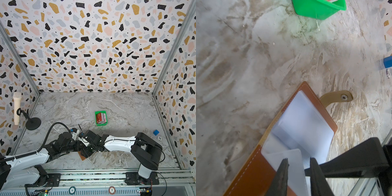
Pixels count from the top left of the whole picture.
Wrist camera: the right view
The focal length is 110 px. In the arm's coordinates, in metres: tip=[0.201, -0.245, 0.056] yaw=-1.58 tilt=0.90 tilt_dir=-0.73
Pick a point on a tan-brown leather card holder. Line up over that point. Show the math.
Tan-brown leather card holder: pixel (252, 173)
Where the gripper would land: (299, 164)
Offset right in the image ≈ -0.025 m
Offset up in the image ≈ -0.013 m
Image right, in the arm's axes = (cos(yaw), sin(yaw)) = (cos(-1.58), sin(-1.58)) = (-0.009, -1.000)
Image up, in the arm's axes = (-sin(yaw), cos(yaw)) = (1.000, -0.009)
Move = offset right × image right + offset up × image up = -0.025 × (-0.009, -1.000) + (-0.013) × (1.000, -0.009) = (-0.013, 0.025) m
Goal = tip + move = (0.201, -0.245) + (-0.013, 0.025) = (0.188, -0.220) m
Distance to move = √((-0.013)² + 0.025²) = 0.028 m
Already lined up (within 0.02 m)? 0.028 ≥ 0.02, so no
